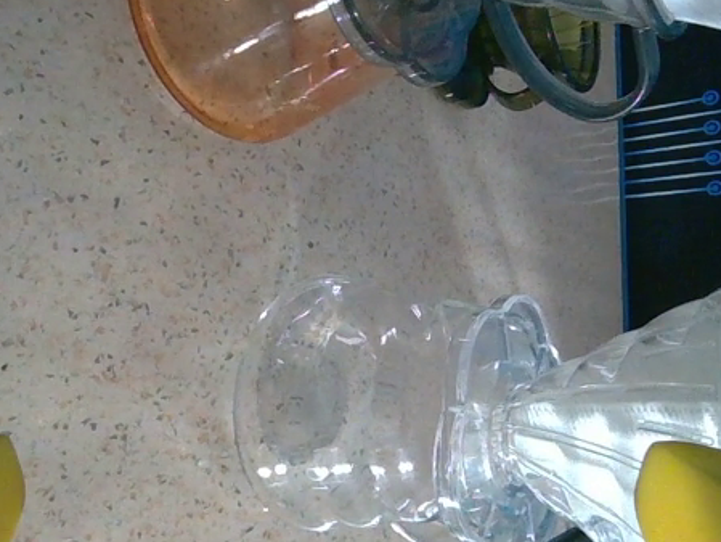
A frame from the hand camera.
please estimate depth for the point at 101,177 208 mm
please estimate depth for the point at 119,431 211 mm
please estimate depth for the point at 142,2 210 mm
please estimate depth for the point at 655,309 764 mm
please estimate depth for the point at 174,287 231 mm
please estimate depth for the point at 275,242 277 mm
